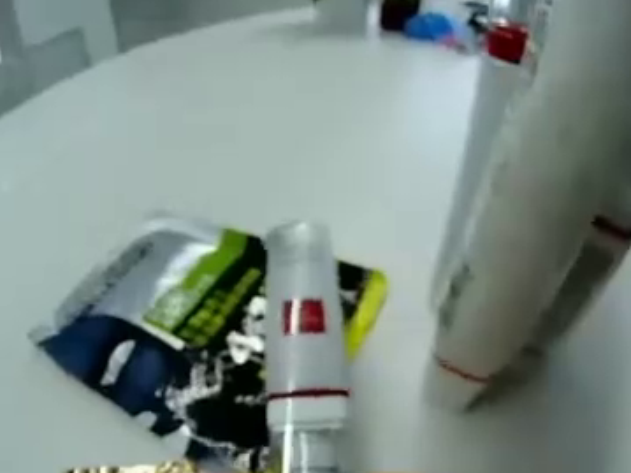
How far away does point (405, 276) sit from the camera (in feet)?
0.61

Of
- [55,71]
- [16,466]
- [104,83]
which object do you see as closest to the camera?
[16,466]

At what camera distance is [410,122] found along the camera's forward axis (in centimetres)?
34.1

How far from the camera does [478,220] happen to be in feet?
0.28

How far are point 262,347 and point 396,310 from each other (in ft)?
0.21

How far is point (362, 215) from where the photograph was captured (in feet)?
0.74

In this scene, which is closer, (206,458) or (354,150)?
(206,458)

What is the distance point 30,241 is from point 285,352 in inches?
9.14

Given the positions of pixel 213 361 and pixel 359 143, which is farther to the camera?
pixel 359 143

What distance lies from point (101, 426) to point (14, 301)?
12.3 cm

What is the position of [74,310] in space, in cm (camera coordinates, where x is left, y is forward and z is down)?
(13.0, 16.9, 3.4)

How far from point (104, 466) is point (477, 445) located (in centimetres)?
15.0

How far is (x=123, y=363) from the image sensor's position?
0.475ft

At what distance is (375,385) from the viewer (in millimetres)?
140

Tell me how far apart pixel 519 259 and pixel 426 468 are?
87 mm

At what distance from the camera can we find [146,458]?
0.11 meters

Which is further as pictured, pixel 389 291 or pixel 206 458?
pixel 389 291

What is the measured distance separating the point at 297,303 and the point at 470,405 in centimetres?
8.2

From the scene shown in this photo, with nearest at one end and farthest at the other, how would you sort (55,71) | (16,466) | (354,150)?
1. (16,466)
2. (354,150)
3. (55,71)

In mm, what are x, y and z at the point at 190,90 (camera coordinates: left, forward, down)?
(156, 444, -197)

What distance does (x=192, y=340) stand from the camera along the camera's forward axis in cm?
15.4

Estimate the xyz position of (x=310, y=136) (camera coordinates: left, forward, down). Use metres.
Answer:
(0.004, 0.311, -0.086)

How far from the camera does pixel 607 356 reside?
0.477ft
